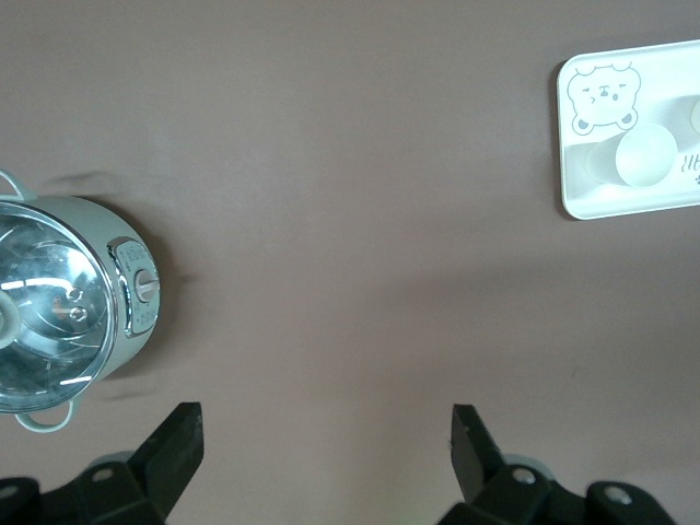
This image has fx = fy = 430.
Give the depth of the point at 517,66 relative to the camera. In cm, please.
57.2
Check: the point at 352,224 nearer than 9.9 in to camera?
no
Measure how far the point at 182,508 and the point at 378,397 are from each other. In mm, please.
356
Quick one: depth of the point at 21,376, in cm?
50.8
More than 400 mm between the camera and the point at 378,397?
yes
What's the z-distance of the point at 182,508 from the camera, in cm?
65.8
